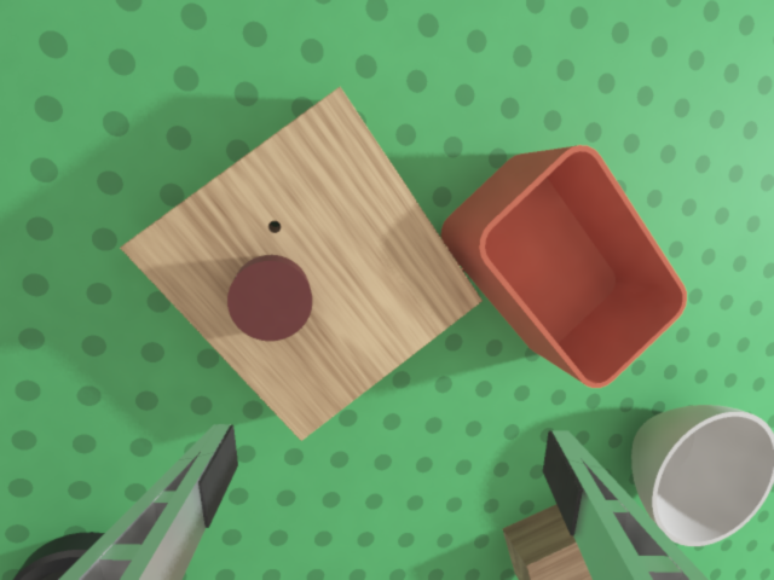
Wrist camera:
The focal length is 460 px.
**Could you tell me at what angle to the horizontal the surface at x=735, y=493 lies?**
approximately 72°

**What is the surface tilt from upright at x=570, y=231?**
approximately 90°

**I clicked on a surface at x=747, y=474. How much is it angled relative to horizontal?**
approximately 73°

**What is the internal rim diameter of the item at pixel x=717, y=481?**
approximately 4.5 in

